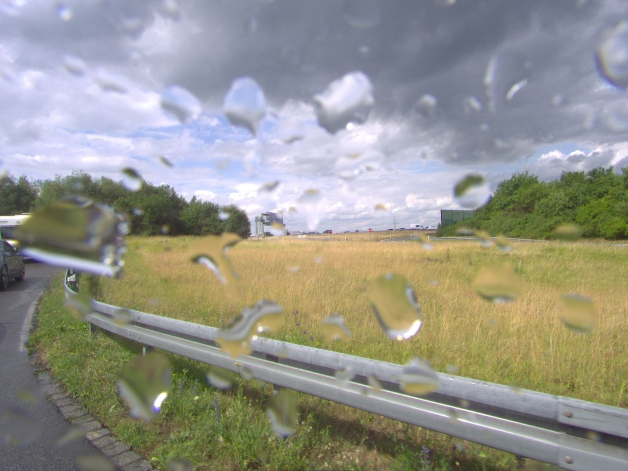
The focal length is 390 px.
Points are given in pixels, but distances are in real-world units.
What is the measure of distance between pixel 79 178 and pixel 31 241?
53.7 meters

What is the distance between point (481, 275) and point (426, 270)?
8.47 feet

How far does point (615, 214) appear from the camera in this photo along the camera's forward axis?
46.1 m

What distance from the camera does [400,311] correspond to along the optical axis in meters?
8.56

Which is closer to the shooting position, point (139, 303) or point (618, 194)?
point (139, 303)

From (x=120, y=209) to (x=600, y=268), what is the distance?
6827 cm

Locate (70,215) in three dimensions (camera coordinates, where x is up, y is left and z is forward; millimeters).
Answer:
(3345, 42076, 66781)

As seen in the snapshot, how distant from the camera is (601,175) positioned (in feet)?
180

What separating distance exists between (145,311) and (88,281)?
639cm

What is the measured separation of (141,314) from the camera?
22.5 feet

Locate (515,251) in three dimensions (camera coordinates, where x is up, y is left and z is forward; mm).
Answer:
(-1104, -14183, 27040)

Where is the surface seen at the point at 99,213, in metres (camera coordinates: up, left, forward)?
(3.61, 36.53, 65.77)

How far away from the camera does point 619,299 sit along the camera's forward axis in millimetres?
12275

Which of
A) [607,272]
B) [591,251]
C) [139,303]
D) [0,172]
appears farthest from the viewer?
[0,172]

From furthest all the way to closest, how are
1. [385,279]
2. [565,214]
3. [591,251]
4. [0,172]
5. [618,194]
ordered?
[0,172], [565,214], [618,194], [591,251], [385,279]

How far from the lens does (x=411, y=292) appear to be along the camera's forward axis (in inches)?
525

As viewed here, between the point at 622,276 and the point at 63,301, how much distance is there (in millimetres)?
21632

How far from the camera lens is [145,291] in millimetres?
11246

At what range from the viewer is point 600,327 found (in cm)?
711

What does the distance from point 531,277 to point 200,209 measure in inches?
2692

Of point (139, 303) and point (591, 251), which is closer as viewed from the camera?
point (139, 303)

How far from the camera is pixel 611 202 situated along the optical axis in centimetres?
4802

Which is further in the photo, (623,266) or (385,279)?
(623,266)
